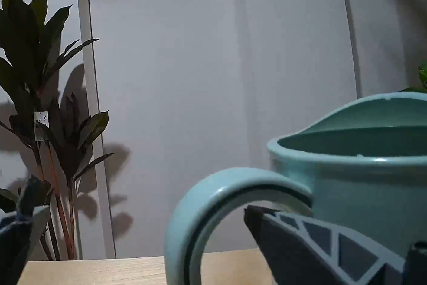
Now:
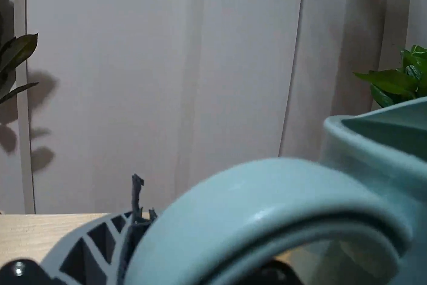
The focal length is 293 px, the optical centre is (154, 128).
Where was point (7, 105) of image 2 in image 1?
[87, 176]
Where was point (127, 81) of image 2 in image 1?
[193, 142]
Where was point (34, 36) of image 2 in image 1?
[106, 113]
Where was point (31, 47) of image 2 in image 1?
[104, 122]
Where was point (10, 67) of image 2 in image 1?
[88, 142]
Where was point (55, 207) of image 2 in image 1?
hidden
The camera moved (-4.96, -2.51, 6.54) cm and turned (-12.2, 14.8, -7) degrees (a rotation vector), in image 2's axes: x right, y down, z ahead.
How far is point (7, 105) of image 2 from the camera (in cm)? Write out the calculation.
Same point in image 1: (87, 176)
Lens distortion: small
With the camera's turn undone = (87, 176) rotated by (12.2, -14.8, 7) degrees = (-1, 100)
Parallax in x = -1 − 7 = -8 px, too small to triangulate
Estimated depth ≈ 126.3 cm
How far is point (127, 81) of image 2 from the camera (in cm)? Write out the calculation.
Same point in image 1: (193, 142)
Lens distortion: small
With the camera's turn undone = (193, 142) rotated by (12.2, -14.8, 7) degrees = (119, 79)
Parallax in x = 119 − 127 = -8 px, too small to triangulate
Estimated depth ≈ 148.0 cm
